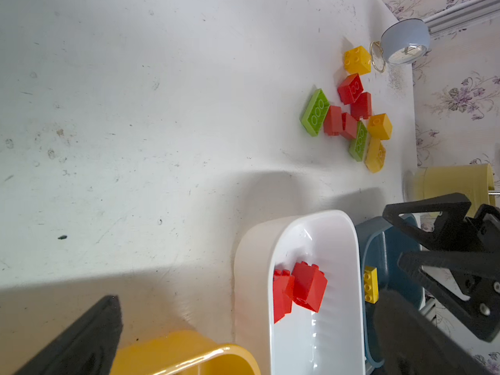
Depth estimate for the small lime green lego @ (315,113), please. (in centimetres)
around 38.4 cm

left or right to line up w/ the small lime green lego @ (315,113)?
right

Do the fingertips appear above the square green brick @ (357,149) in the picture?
no

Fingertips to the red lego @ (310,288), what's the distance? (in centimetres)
around 24.5 cm

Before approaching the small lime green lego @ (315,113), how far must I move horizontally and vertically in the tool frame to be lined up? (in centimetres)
right 9.7 cm and down 3.1 cm

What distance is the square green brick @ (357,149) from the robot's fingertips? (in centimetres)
around 42.3 cm

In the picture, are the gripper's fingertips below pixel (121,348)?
no

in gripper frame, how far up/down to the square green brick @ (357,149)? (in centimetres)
down 11.0 cm

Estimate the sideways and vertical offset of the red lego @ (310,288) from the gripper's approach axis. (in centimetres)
right 7.1 cm and down 18.0 cm

